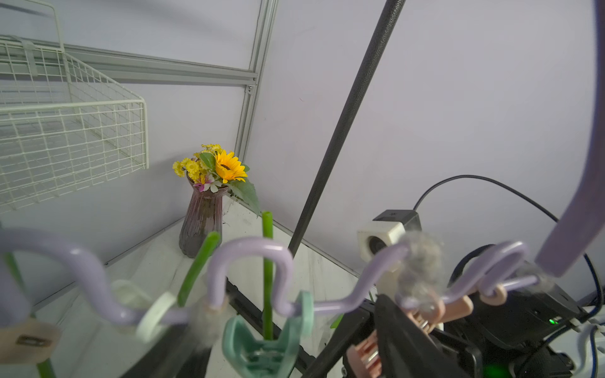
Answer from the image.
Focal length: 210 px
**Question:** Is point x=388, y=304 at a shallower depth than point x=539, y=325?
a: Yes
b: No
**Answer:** a

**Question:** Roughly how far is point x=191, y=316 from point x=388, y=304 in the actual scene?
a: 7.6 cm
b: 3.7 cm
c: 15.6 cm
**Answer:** a

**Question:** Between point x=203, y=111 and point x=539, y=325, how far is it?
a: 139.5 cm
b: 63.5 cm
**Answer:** b

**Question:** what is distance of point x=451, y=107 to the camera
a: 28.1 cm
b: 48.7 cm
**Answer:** b

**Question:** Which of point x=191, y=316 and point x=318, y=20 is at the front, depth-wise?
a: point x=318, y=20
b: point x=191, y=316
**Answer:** b

